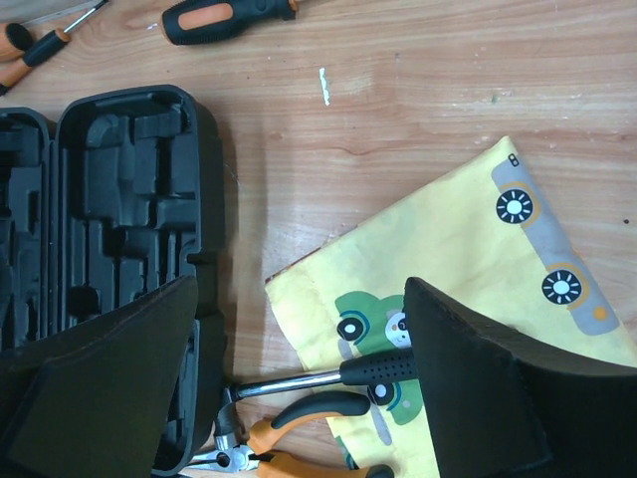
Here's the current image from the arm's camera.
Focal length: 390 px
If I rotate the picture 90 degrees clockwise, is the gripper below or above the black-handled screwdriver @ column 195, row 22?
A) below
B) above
A)
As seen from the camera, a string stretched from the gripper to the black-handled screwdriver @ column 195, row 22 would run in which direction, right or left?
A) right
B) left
B)
